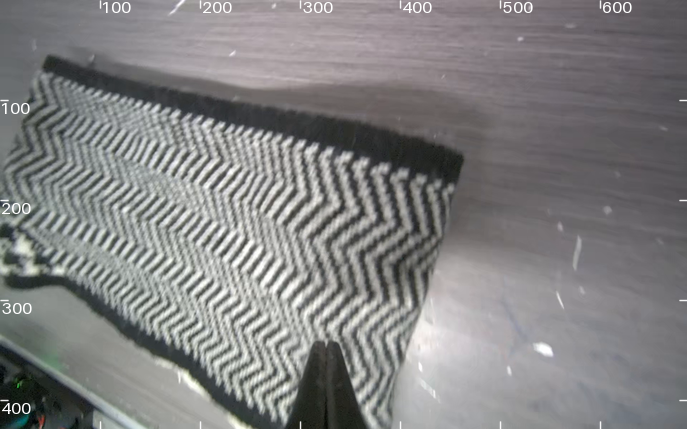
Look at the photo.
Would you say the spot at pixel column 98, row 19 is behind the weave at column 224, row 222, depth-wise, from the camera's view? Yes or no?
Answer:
yes
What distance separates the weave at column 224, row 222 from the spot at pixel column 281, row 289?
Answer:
approx. 5.8 cm
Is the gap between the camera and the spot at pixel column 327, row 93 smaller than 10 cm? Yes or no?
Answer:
no
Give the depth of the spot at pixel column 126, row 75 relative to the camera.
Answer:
approx. 20.5 cm
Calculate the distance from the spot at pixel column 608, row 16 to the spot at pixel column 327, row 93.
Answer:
approx. 14.1 cm
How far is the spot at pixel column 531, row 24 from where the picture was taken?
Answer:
approx. 12.2 cm
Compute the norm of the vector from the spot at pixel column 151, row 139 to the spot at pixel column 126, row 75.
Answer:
approx. 7.6 cm
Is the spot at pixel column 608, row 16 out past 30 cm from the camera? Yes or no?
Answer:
no
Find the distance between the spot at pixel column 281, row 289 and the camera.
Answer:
approx. 15.6 cm
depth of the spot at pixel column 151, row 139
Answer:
approx. 18.0 cm
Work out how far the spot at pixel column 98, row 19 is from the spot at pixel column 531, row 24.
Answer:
approx. 32.4 cm
